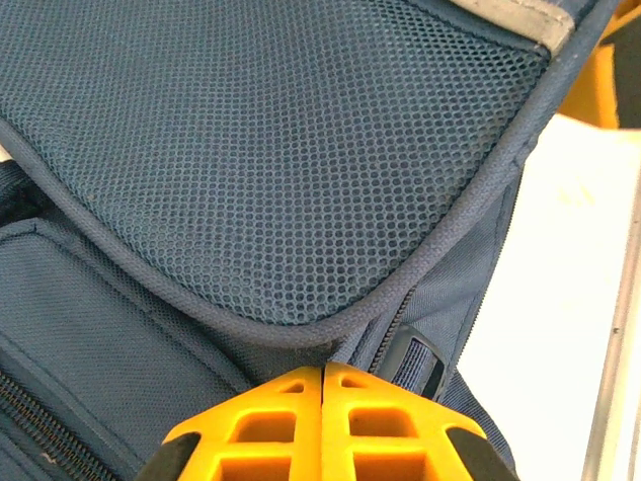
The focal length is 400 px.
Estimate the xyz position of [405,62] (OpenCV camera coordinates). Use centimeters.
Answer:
(2.1, -4.4, 9.9)

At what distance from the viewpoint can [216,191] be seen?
0.319ft

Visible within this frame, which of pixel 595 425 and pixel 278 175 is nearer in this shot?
pixel 278 175

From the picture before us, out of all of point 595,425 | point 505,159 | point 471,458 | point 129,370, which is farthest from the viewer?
point 595,425

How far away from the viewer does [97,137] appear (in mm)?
109

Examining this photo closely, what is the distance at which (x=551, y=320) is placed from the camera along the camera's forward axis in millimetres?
272

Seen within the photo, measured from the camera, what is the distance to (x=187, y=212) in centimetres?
9.6

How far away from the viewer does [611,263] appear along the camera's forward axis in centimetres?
30.7

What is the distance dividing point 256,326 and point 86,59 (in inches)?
4.02

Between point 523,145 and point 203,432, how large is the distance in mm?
82

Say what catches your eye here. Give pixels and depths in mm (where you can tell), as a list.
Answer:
- strap buckle (416, 363)
- backpack (249, 150): 104 mm

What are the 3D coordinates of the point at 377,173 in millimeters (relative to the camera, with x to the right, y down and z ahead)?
(13, -15, 91)

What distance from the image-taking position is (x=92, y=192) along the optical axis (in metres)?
0.100

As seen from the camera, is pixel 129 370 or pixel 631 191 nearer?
pixel 129 370

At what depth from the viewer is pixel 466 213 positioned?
0.080 meters

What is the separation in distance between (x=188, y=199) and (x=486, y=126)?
0.071 m

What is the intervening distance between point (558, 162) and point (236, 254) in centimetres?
32.0

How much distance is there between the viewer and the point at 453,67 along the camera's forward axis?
97 mm
